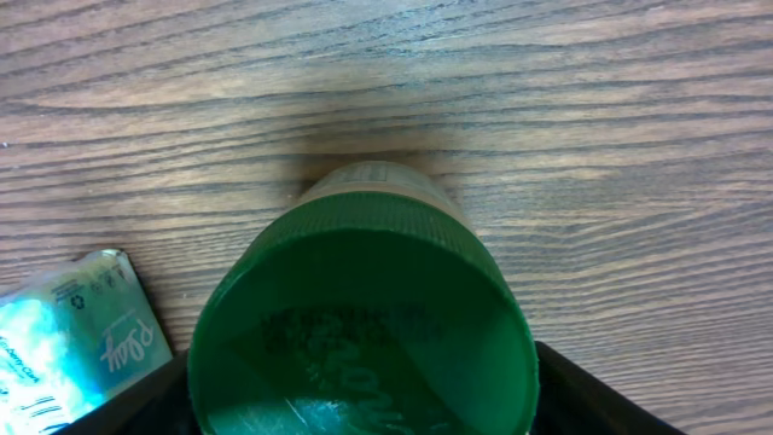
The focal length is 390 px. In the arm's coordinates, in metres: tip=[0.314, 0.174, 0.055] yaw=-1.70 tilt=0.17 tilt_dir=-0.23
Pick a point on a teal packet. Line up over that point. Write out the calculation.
Teal packet: at (85, 344)
Spot straight below the gripper: (382, 359)
Gap right in the picture ~ -0.092 m
Gap up in the picture ~ -0.012 m (measured in the arm's xy plane; from this camera angle, the point appears above the landing spot)
Picture right, in the arm's axes = (cos(yaw), sin(yaw)) = (cos(-1.70), sin(-1.70)) = (-0.129, -0.992)
Picture up, in the arm's axes = (-sin(yaw), cos(yaw)) = (0.992, -0.129)
Move = gap right * picture right + gap up * picture up = -0.092 * (-0.129, -0.992) + (-0.012) * (0.992, -0.129) = (0.000, 0.093) m
New position = tip + move = (0.314, 0.174) + (0.000, 0.093) = (0.314, 0.267) m
Length of the move = sqrt(0.000**2 + 0.093**2) = 0.093 m
Lined up already (within 0.02 m)? 0.093 >= 0.02, so no
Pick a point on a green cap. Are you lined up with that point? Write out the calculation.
Green cap: at (364, 337)
Spot straight below the gripper: (382, 359)
Gap right in the picture ~ -0.003 m
Gap up in the picture ~ 0.020 m
Picture right, in the arm's axes = (cos(yaw), sin(yaw)) = (cos(-1.70), sin(-1.70)) = (-0.129, -0.992)
Picture up, in the arm's axes = (-sin(yaw), cos(yaw)) = (0.992, -0.129)
Move = gap right * picture right + gap up * picture up = -0.003 * (-0.129, -0.992) + 0.020 * (0.992, -0.129) = (0.020, 0.000) m
New position = tip + move = (0.314, 0.174) + (0.020, 0.000) = (0.334, 0.174) m
Length of the move = sqrt(0.020**2 + 0.000**2) = 0.02000 m
Lined up (within 0.02 m)? 0.02000 >= 0.02, so no
